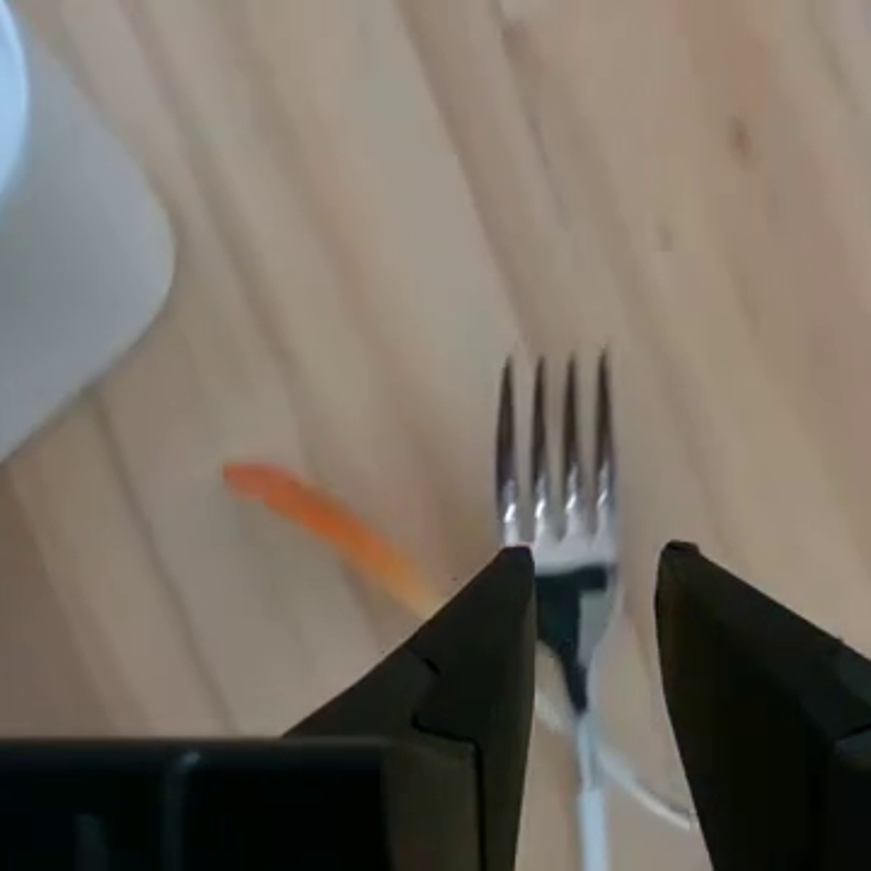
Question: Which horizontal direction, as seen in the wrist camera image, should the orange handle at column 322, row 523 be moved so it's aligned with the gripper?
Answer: Right.

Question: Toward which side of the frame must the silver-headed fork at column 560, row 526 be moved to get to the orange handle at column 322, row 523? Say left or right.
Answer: Left.

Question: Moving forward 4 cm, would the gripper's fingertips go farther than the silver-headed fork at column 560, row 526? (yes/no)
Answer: No.

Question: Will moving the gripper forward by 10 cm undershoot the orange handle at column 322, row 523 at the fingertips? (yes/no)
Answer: No.

